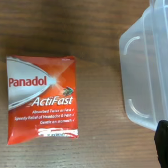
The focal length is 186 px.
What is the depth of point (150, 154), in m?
0.216
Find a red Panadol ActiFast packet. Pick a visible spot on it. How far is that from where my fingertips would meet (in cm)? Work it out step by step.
Where the fingertips would meet: pixel (61, 131), depth ≈ 9.5 cm
Red Panadol ActiFast packet: pixel (43, 98), depth ≈ 17.7 cm
Forward = object depth - fingertip depth = 17.7 - 9.5 = 8.2 cm
Right of the fingertips ≈ -1.8 cm
Down from the fingertips ≈ -0.2 cm
Straight-line distance = √(forward² + right² + down²) = √(8.2² + (-1.8)² + (-0.2)²) = 8.4 cm
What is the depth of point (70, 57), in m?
0.195
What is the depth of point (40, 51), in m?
0.222
